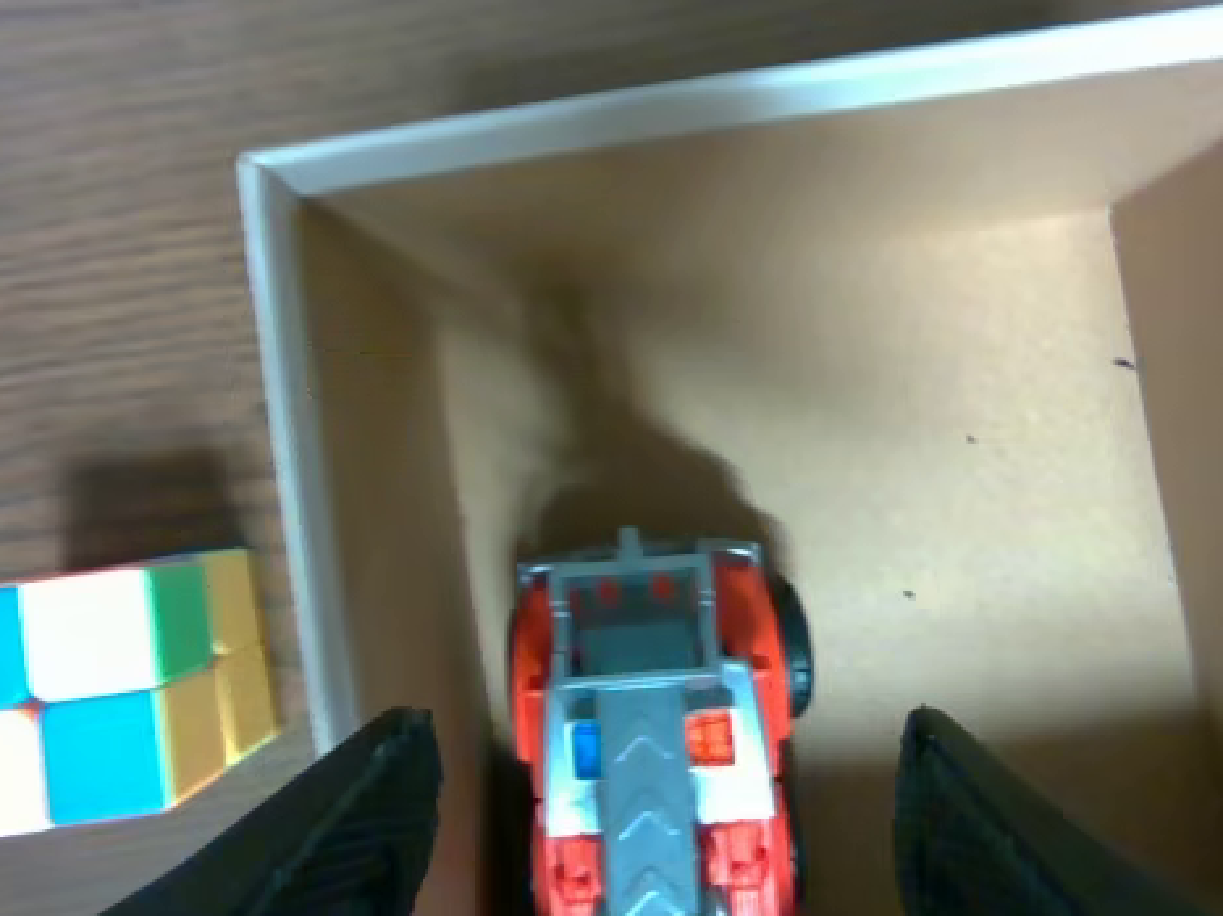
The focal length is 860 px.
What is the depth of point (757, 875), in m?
0.153
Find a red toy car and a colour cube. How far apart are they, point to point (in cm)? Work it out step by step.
Red toy car: at (662, 649), depth ≈ 16.0 cm
Colour cube: at (85, 678), depth ≈ 16.9 cm
Gap across the image ≈ 11.6 cm
Depth gap = 16.9 - 16.0 = 0.9 cm
Total distance = √(gap across the image² + depth gap²) = √(11.6² + 0.9²) = 11.6 cm
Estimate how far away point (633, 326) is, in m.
0.222
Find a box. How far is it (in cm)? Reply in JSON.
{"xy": [985, 318], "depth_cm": 22.2}
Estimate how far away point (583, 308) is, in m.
0.222
